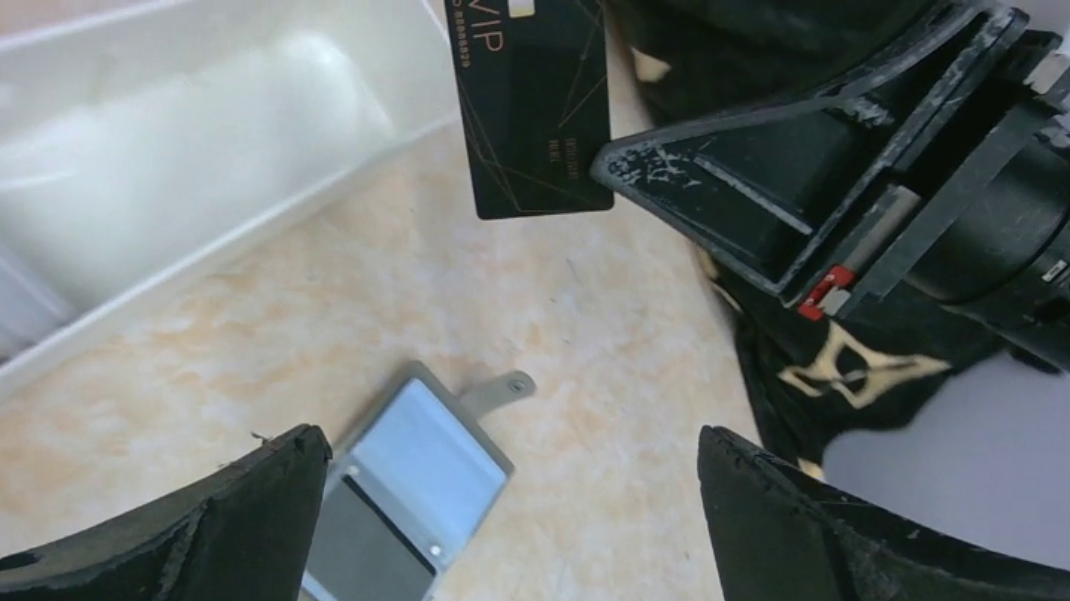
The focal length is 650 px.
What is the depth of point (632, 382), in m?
0.551
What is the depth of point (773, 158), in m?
0.216
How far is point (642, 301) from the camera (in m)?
0.582
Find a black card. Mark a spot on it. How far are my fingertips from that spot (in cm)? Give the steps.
Where the fingertips would meet: at (510, 441), depth: about 14.9 cm
Black card: at (529, 58), depth: about 21.9 cm
Forward = object depth - fingertip depth = 21.9 - 14.9 = 7.0 cm
Right of the fingertips: about 0.6 cm
Down from the fingertips: about -12.1 cm
Total distance = sqrt(forward^2 + right^2 + down^2) = sqrt(7.0^2 + 0.6^2 + (-12.1)^2) = 14.0 cm
